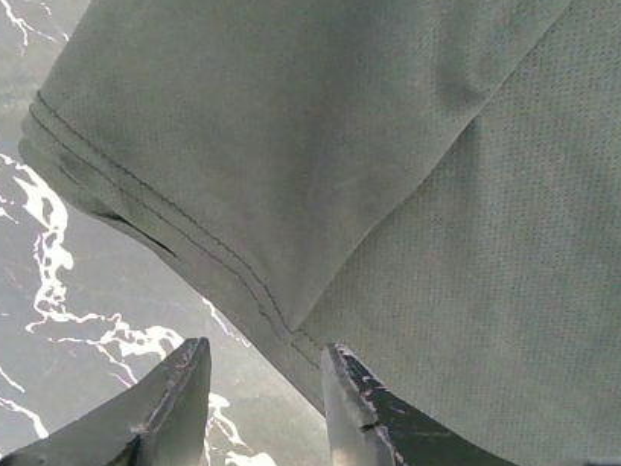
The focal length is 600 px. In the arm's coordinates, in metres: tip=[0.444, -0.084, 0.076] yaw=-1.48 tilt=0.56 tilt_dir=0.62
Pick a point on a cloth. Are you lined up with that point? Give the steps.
Cloth: pixel (439, 142)
Spot straight below the gripper: (322, 273)
Error right in the image ~ 0.033 m
Error up in the image ~ 0.047 m
Image right, in the arm's axes = (cos(yaw), sin(yaw)) = (cos(-1.48), sin(-1.48)) = (0.091, -0.996)
Image up, in the arm's axes = (-sin(yaw), cos(yaw)) = (0.996, 0.091)
Move = error right * image right + error up * image up = 0.033 * (0.091, -0.996) + 0.047 * (0.996, 0.091) = (0.050, -0.029) m
Target = tip + move = (0.444, -0.084) + (0.050, -0.029) = (0.494, -0.113) m
Length of the move = sqrt(0.050**2 + (-0.029)**2) = 0.058 m
Lined up (within 0.02 m)? 0.058 >= 0.02, so no
